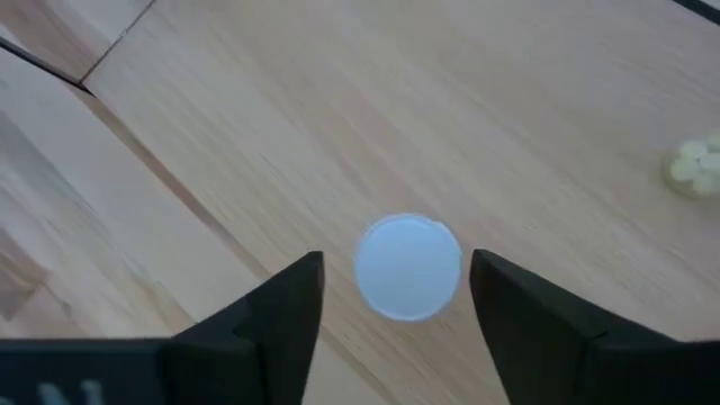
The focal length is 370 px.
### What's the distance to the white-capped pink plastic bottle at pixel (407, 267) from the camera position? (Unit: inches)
3.6 inches

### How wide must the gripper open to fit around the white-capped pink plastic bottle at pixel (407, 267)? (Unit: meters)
0.027 meters

